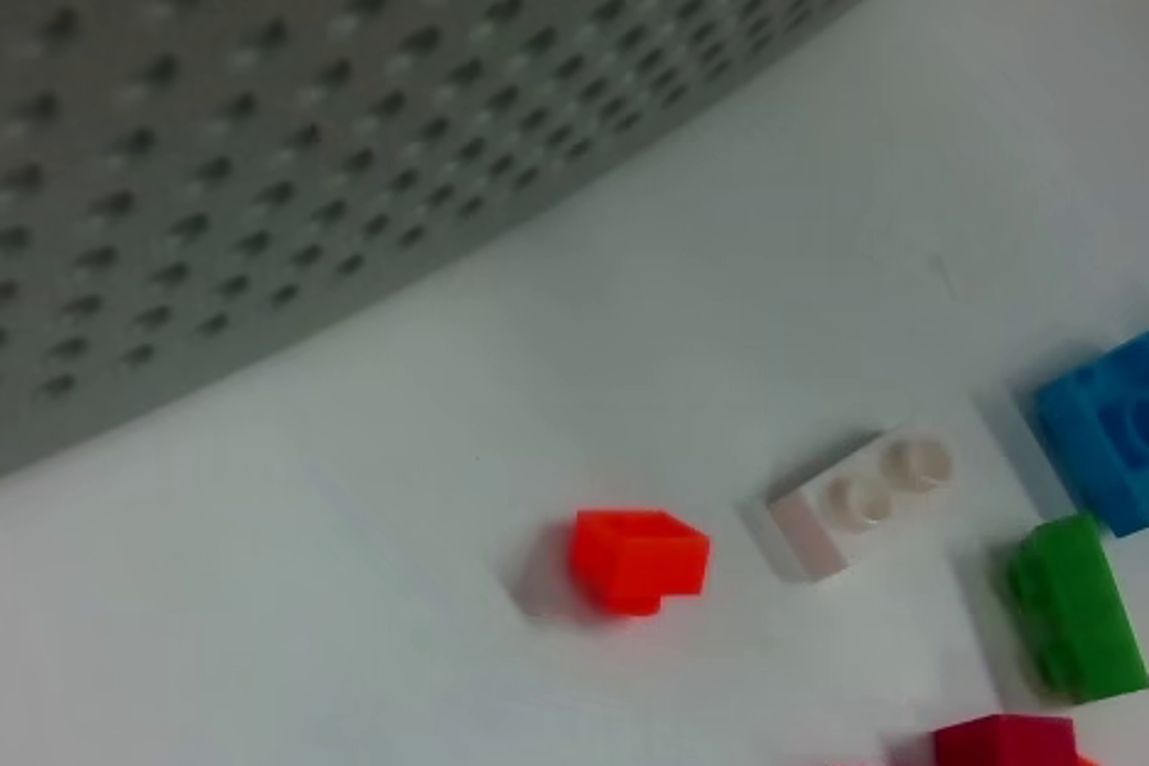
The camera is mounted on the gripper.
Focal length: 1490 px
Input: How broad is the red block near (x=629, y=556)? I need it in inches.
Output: approx. 0.8 inches
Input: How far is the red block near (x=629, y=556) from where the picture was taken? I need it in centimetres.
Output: approx. 22.2 centimetres
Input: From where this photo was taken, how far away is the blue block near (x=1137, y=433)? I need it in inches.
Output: approx. 10.9 inches
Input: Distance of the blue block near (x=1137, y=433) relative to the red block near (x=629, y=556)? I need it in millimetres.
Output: approx. 115 millimetres
